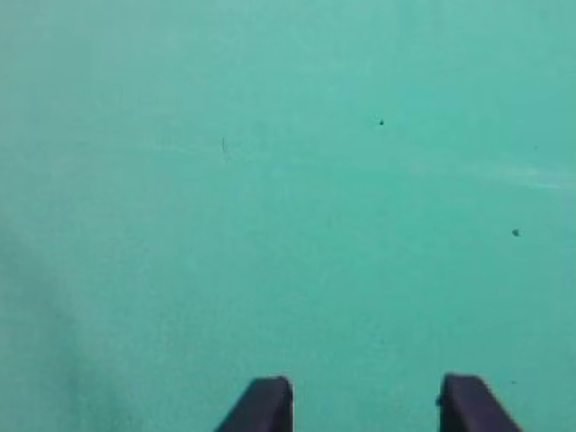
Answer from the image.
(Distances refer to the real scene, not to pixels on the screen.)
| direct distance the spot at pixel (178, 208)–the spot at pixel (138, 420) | 11.0 cm |
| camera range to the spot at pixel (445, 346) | 29.5 cm |
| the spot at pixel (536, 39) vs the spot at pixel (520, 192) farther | the spot at pixel (536, 39) |
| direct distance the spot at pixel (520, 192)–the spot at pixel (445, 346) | 10.9 cm |
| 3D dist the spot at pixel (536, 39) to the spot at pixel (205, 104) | 22.1 cm |
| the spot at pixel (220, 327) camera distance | 30.2 cm |
